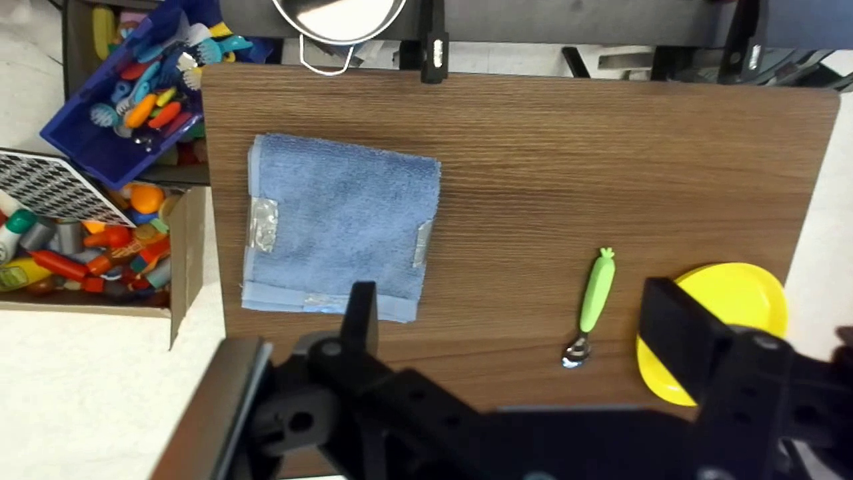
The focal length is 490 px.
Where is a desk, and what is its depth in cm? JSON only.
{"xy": [499, 167], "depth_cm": 46.0}
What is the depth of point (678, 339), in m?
0.141
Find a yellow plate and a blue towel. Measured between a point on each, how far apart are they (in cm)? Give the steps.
Yellow plate: at (746, 294), depth: about 53.1 cm
Blue towel: at (340, 213), depth: about 41.9 cm
Difference across the image: about 42.8 cm
Depth difference = 53.1 - 41.9 = 11.2 cm
Straight-line distance = sqrt(difference across the image^2 + depth difference^2) = sqrt(42.8^2 + 11.2^2) = 44.2 cm
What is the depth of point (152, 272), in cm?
97.1
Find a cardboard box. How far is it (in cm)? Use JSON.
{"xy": [189, 253], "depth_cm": 97.2}
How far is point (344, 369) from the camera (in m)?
0.107
